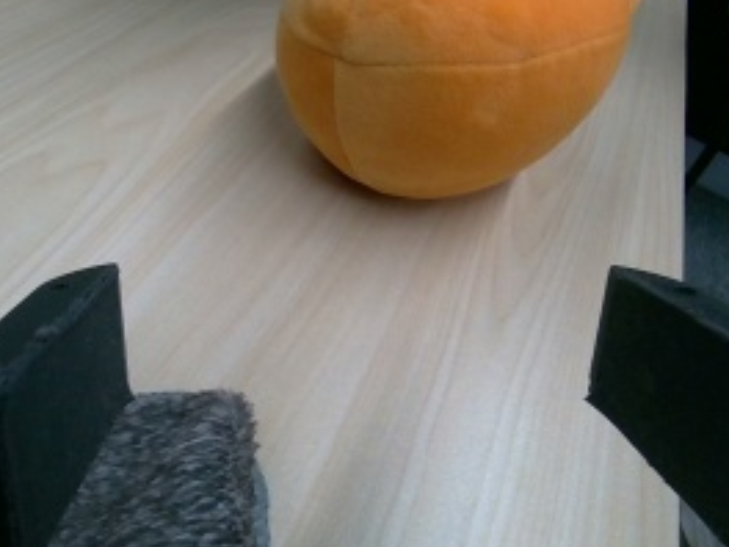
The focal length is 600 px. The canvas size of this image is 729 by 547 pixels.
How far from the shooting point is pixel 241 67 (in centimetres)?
29.5

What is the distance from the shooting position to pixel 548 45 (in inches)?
7.67

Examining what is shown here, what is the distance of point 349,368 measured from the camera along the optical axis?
0.656 feet

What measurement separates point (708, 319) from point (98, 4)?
32.6 cm

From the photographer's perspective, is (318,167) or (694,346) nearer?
(694,346)

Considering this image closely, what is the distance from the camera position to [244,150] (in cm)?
25.6

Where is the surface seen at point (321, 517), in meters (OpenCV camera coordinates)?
(-0.012, 0.068, 0.167)

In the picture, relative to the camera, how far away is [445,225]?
0.256 m

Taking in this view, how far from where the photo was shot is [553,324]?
23.4cm

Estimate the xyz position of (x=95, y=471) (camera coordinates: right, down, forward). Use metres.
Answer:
(-0.071, 0.052, 0.152)

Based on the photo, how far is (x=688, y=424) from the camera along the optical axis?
0.276 feet

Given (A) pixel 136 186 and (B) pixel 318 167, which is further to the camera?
(B) pixel 318 167

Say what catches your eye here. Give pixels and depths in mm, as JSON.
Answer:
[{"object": "grey fuzzy cloth", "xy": [167, 493], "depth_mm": 134}]

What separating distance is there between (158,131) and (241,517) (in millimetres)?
176

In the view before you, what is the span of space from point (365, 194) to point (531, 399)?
105 millimetres

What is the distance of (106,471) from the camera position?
152 millimetres

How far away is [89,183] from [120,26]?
119mm

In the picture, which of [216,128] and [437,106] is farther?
[216,128]
